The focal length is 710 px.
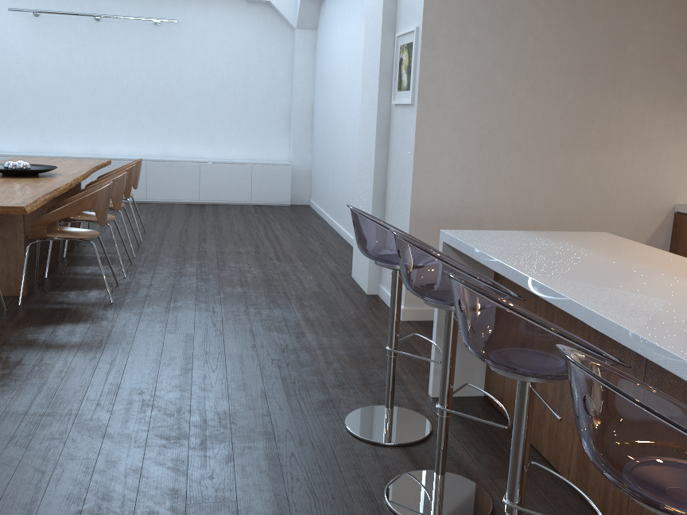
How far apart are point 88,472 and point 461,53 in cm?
336

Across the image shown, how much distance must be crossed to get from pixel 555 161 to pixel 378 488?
2.99m

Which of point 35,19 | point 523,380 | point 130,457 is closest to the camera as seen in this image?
point 523,380

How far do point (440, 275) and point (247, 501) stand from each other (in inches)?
43.7

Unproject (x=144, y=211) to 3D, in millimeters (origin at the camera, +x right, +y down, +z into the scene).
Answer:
(-2596, -597, 9183)

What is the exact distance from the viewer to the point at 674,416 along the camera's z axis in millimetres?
1462

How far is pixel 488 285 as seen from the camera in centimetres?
224

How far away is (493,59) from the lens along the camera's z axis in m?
4.66

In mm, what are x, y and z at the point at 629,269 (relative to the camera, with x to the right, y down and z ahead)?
(1108, 47, 2733)

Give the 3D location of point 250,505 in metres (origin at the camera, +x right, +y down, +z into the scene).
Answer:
(-0.34, 0.89, 2.56)

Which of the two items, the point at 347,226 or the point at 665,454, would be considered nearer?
the point at 665,454

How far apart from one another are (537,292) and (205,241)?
5396 mm

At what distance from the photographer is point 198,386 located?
11.8ft

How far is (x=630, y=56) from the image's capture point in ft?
15.9

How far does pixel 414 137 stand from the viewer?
4670mm

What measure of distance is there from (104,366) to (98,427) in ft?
2.45

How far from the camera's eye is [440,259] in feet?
7.29

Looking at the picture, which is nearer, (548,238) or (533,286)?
(533,286)

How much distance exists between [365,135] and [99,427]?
10.9 ft

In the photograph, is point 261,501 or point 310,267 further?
point 310,267

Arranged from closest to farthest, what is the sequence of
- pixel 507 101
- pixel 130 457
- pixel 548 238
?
pixel 130 457
pixel 548 238
pixel 507 101

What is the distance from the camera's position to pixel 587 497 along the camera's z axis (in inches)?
78.6

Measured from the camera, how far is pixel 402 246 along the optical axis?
2370 millimetres
